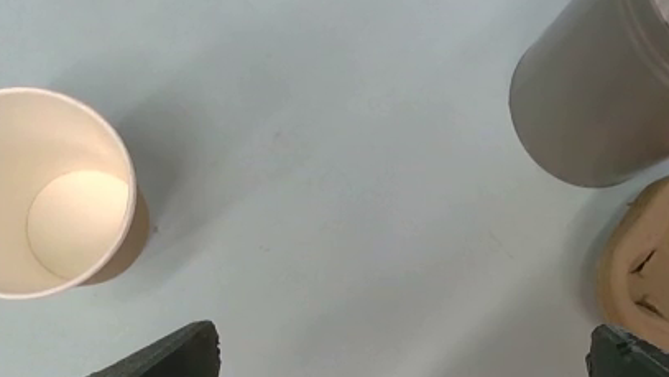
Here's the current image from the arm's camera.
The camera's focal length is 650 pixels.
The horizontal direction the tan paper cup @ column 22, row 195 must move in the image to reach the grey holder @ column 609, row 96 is right.
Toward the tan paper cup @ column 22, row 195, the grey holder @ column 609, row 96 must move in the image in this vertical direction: down.
